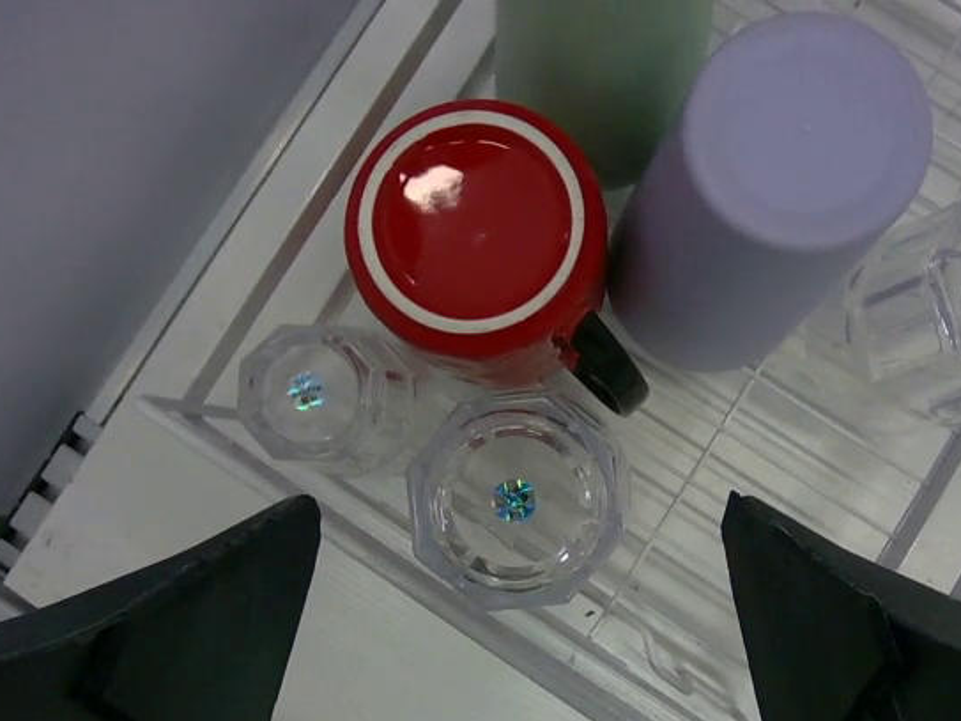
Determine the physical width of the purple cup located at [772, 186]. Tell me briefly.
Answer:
roughly 61 millimeters
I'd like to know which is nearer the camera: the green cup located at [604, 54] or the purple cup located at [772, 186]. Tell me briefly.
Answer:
The purple cup is closer to the camera.
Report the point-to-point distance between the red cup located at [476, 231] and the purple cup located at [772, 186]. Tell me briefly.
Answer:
~89 millimeters
